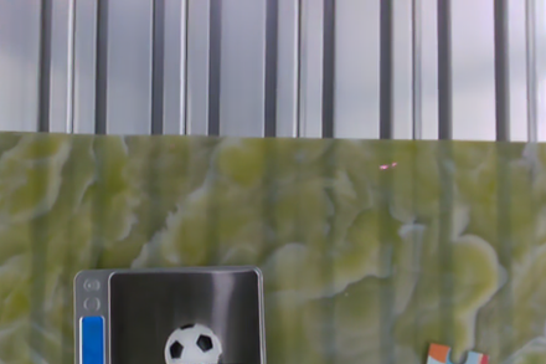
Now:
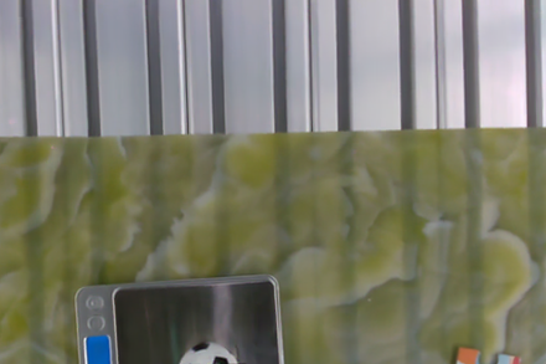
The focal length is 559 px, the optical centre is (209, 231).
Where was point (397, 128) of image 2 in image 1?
[376, 137]
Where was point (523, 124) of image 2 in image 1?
[492, 138]
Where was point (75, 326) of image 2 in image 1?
[72, 306]
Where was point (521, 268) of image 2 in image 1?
[490, 271]
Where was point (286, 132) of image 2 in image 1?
[274, 137]
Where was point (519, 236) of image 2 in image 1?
[487, 241]
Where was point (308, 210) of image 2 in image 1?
[292, 209]
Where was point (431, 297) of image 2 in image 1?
[404, 294]
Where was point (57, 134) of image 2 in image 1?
[67, 131]
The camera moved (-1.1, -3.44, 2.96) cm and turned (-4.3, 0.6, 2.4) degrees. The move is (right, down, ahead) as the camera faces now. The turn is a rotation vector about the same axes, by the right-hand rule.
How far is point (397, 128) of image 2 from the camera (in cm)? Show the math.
Same point in image 1: (376, 137)
Lens distortion: small
With the camera's turn undone = (376, 137) rotated by (4.3, -0.6, -2.4) degrees = (367, 87)
Parallax in y = 87 − 128 = -41 px
Pixels from centre = 87 − 231 = -144 px
Depth = (focal length × move down − pixels from centre × move ahead) ÷ parallax = (559 × (-3.44) − (-144) × 2.96) ÷ (-41) = (-1922.96 − (-426.24)) ÷ (-41) = -1496.72 ÷ (-41) = 36.5 cm
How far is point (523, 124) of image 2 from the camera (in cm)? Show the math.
Same point in image 1: (492, 138)
Lens distortion: small
With the camera's turn undone = (492, 138) rotated by (4.3, -0.6, -2.4) degrees = (484, 83)
Parallax in y = 83 − 124 = -41 px
Pixels from centre = 83 − 231 = -148 px
Depth = (focal length × move down − pixels from centre × move ahead) ÷ parallax = (559 × (-3.44) − (-148) × 2.96) ÷ (-41) = (-1922.96 − (-438.08)) ÷ (-41) = -1484.88 ÷ (-41) = 36.2 cm
